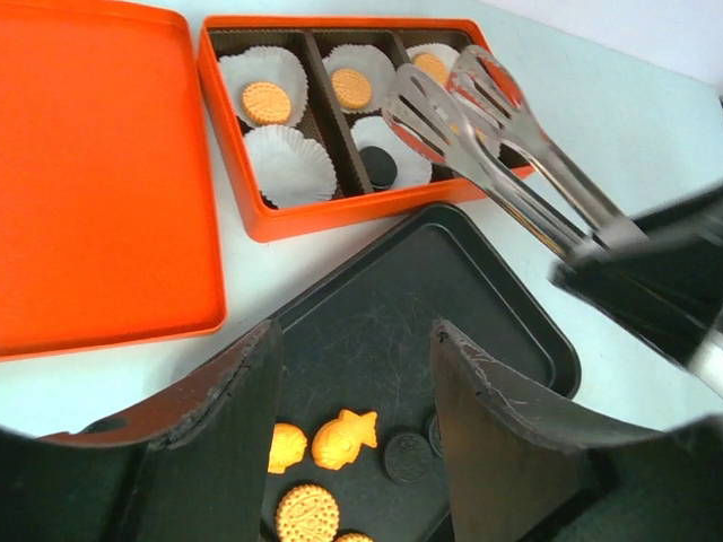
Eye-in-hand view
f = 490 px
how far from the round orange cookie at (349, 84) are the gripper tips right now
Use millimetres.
424 mm

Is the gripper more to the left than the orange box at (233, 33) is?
No

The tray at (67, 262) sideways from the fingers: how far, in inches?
8.8 in to the left

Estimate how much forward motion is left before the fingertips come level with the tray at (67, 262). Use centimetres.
16.2 cm

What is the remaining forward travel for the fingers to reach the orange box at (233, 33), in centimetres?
37.4 cm

